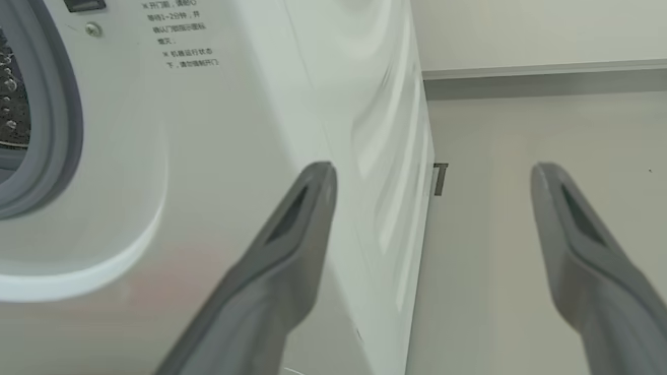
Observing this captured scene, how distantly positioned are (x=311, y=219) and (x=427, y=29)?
31.11 inches

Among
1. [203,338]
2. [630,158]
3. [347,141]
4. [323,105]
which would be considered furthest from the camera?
[630,158]

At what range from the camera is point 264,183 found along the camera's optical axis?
30.0 cm

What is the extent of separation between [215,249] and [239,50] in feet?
0.504

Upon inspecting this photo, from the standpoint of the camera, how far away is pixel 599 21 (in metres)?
0.720

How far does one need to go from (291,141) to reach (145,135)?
0.095m

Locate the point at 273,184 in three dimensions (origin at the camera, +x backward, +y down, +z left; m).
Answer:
(-0.298, -0.003, 0.034)

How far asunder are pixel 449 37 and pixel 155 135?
62.5 cm

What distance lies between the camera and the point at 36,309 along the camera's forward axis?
453mm

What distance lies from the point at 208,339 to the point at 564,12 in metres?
0.813

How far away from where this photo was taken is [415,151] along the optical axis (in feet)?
2.070

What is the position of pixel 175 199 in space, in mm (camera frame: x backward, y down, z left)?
(-325, 6, 95)

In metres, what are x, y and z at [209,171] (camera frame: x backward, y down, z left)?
(-0.301, -0.010, 0.070)

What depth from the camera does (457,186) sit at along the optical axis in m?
0.739

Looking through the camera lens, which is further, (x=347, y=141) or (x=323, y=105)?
(x=347, y=141)

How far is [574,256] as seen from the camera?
0.077 meters

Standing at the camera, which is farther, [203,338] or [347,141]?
[347,141]

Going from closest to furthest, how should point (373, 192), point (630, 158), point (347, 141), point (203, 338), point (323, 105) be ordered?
point (203, 338)
point (323, 105)
point (347, 141)
point (373, 192)
point (630, 158)

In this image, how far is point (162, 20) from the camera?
0.240m

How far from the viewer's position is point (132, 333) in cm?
44.9

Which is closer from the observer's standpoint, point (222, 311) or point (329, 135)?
point (222, 311)

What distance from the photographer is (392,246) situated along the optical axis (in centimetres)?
49.0

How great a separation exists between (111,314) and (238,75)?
26.7 cm
